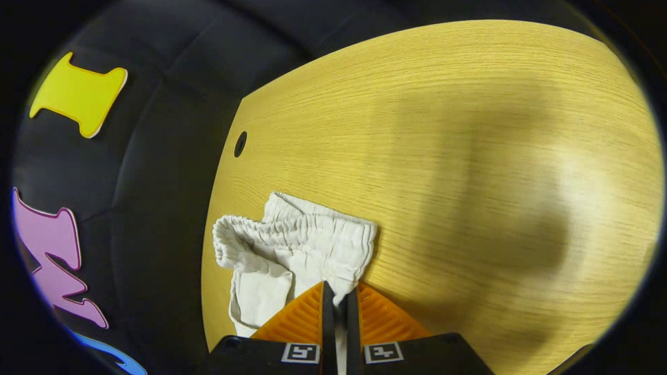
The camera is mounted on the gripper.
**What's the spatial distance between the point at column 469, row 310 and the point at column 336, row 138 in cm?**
about 17.4 centimetres

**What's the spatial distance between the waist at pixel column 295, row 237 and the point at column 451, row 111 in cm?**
about 15.2 centimetres

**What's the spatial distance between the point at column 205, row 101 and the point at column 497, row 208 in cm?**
about 60.2 centimetres

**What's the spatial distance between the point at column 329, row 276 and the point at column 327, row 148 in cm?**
about 12.0 centimetres

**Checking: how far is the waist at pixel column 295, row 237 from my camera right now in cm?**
about 16.6 centimetres

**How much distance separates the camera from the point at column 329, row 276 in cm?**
about 13.8 centimetres

